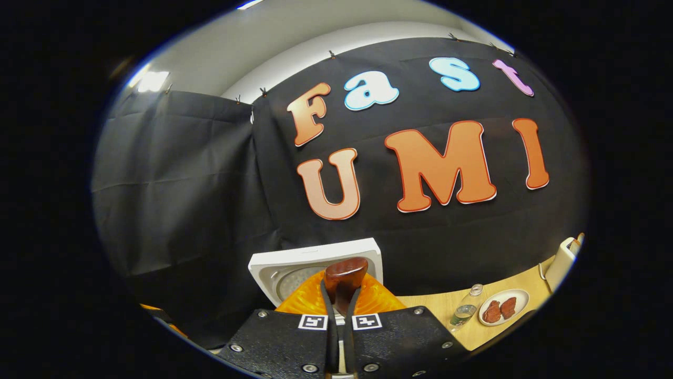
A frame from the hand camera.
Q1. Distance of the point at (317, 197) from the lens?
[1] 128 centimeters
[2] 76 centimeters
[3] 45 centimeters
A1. 2

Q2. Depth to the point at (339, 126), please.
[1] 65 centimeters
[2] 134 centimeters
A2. 1

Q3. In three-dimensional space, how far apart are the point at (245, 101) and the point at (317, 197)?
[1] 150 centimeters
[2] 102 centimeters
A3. 2

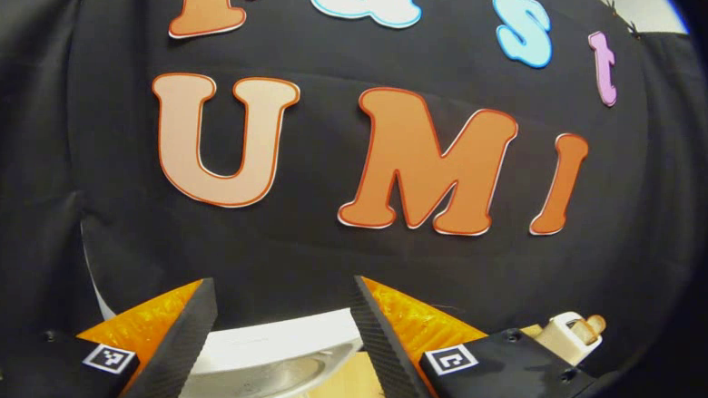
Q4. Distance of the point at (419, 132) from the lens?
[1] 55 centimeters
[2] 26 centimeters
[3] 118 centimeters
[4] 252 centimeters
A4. 1

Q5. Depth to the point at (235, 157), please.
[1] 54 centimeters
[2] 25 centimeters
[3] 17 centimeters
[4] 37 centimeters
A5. 1

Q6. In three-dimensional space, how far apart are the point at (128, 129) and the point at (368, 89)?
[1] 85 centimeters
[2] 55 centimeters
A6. 2

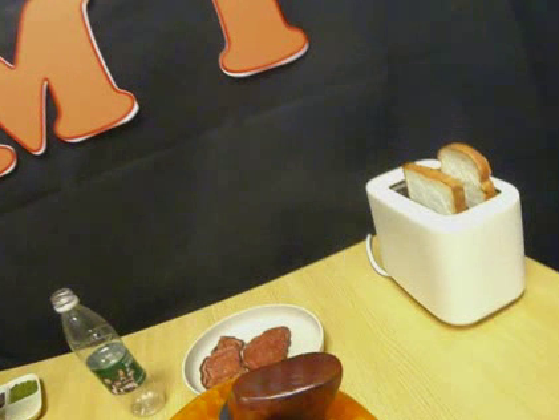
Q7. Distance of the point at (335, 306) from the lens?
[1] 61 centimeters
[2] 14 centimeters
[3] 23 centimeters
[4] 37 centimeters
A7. 1

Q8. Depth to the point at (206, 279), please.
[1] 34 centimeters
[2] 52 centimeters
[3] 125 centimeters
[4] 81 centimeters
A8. 4

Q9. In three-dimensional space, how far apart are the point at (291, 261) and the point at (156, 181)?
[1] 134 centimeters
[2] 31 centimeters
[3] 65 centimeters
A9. 2

